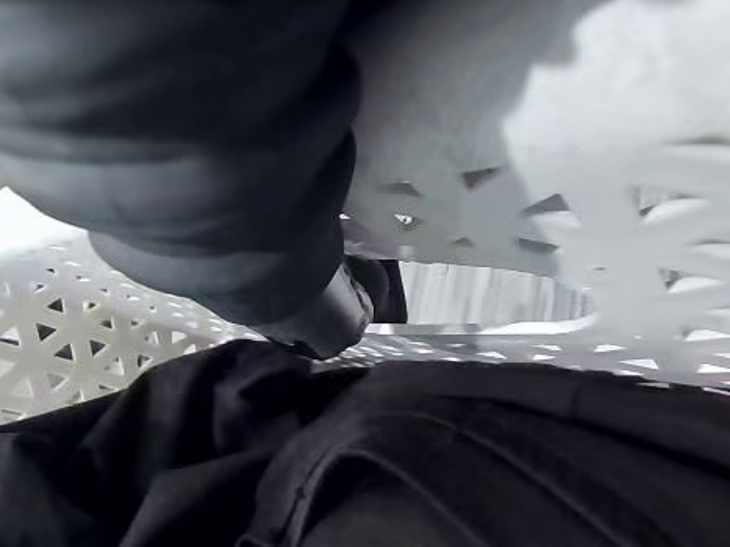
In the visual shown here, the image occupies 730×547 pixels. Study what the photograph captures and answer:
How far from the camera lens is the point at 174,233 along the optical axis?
6.1 cm

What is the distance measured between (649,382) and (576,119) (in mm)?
86

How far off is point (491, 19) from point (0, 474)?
16.6cm

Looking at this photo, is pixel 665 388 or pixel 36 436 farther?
pixel 36 436

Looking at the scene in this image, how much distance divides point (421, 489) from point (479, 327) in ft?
0.137

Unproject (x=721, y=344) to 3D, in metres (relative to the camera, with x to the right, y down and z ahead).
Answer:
(0.071, 0.014, 0.093)

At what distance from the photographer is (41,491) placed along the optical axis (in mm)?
131

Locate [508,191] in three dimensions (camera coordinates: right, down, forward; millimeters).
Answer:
(22, -13, 73)

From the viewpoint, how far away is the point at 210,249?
66mm

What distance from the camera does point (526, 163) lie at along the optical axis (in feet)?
0.217

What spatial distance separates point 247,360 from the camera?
0.560 feet

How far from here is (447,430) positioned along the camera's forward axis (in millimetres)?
111

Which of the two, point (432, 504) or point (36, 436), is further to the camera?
point (36, 436)

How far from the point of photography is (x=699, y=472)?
0.092 m

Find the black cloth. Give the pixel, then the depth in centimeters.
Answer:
(399, 518), 10.0 centimeters

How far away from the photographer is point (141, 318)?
8.16 inches

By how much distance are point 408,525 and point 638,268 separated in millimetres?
68

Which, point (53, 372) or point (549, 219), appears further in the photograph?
point (53, 372)
